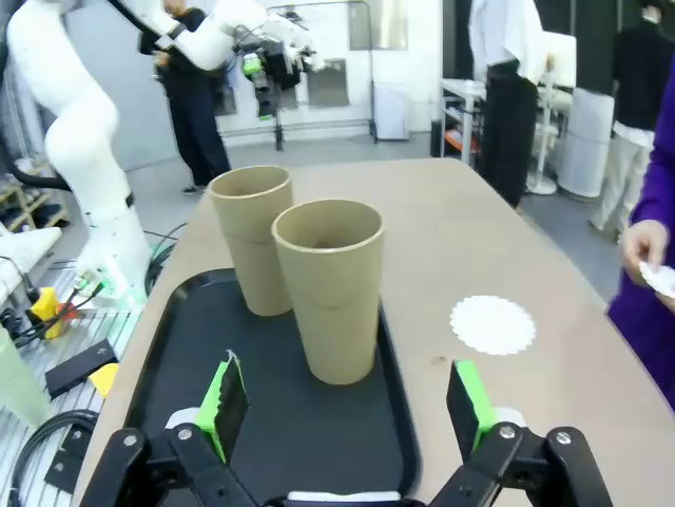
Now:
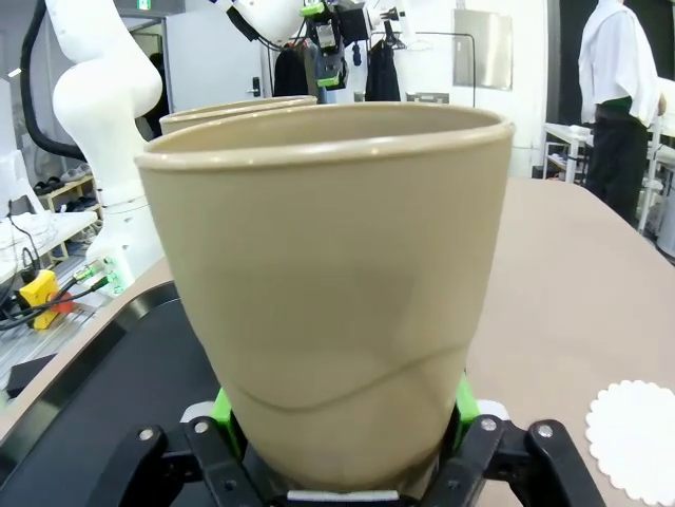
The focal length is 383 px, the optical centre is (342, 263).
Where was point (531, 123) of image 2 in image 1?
[428, 78]
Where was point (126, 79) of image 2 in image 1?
[100, 121]
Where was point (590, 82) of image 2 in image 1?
[481, 45]
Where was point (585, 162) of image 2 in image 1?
[481, 114]
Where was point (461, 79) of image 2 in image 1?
[357, 44]
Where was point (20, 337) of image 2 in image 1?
[35, 349]
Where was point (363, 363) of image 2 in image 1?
[348, 290]
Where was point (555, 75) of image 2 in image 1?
[450, 32]
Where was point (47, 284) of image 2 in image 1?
[52, 299]
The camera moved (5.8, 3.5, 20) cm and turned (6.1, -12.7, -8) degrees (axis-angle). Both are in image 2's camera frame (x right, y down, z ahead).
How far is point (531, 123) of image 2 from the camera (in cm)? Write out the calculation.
Same point in image 1: (428, 78)
Lens distortion: too large to triangulate
Estimated depth ≈ 341.8 cm
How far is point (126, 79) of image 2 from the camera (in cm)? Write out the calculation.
Same point in image 1: (100, 121)
Lens distortion: too large to triangulate
Estimated depth ≈ 45.5 cm
